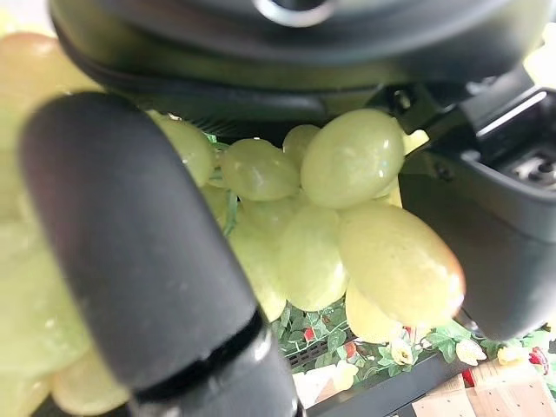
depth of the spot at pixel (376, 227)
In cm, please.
6.4 cm

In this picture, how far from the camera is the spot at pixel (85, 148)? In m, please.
0.039 m

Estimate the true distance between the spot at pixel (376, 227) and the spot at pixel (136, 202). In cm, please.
5.0 cm

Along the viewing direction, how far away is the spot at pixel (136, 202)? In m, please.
0.041 m

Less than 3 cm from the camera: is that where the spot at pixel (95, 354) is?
no

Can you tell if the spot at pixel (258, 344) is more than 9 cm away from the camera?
no

